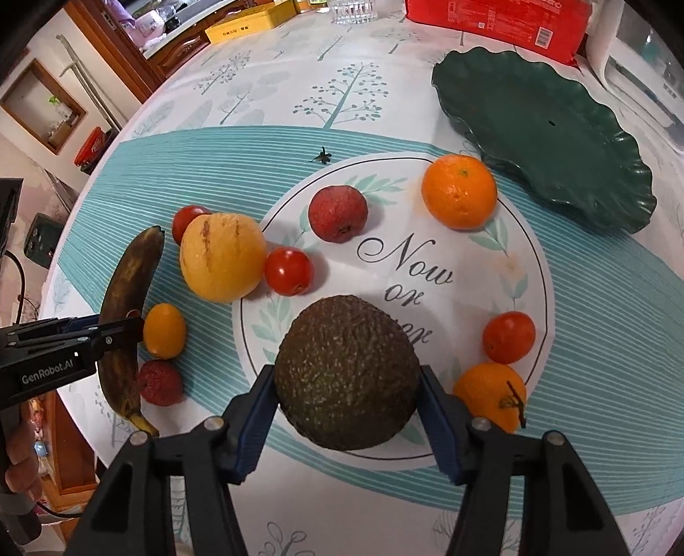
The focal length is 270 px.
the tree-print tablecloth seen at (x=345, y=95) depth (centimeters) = 21.6
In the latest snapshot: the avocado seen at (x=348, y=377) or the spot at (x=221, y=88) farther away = spot at (x=221, y=88)
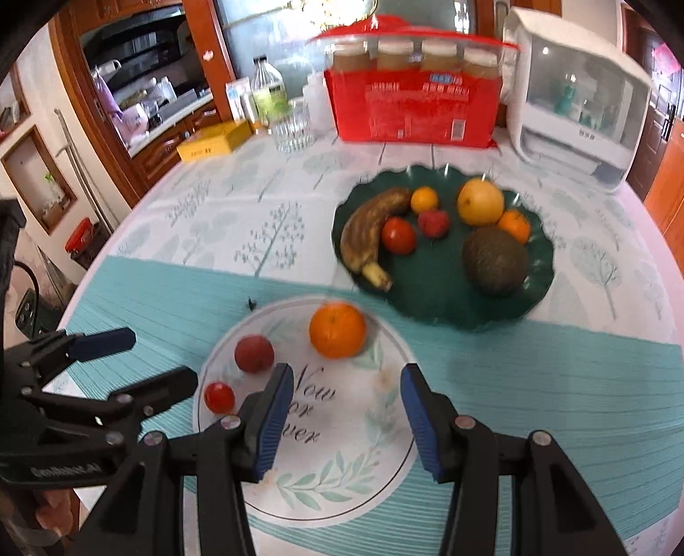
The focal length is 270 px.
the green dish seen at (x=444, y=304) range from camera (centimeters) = 22.6
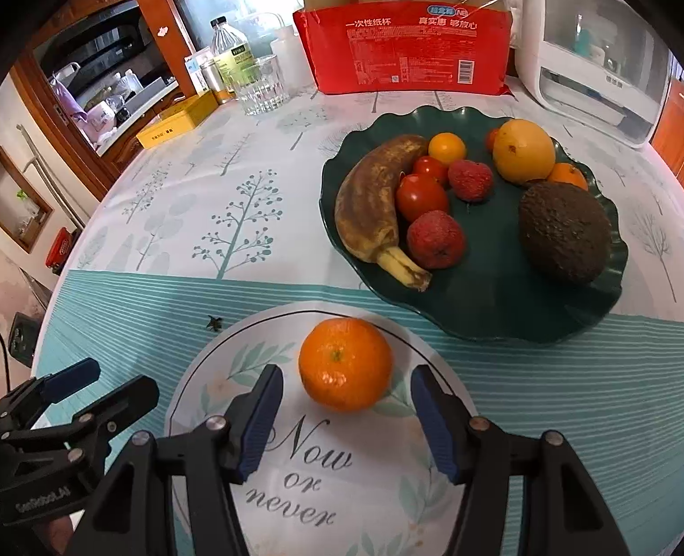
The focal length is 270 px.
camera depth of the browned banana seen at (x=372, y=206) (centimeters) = 14.2
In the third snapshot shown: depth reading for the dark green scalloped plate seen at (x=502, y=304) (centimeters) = 13.6
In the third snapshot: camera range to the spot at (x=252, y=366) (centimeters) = 15.4
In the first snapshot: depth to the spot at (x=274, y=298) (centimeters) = 16.2
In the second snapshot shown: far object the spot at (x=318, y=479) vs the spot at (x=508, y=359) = spot at (x=508, y=359)
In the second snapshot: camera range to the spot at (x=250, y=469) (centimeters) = 5.8
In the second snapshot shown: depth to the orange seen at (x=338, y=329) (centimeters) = 19.8
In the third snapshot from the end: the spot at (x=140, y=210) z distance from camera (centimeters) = 22.1
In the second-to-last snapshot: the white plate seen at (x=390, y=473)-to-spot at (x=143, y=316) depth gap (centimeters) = 12.5
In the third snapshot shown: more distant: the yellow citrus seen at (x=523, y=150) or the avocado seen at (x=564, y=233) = yellow citrus
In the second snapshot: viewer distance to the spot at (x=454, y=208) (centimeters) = 29.9
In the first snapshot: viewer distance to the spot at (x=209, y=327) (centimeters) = 16.4
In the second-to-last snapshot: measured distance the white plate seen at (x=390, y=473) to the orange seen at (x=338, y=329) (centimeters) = 11.6
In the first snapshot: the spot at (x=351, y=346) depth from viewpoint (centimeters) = 9.2
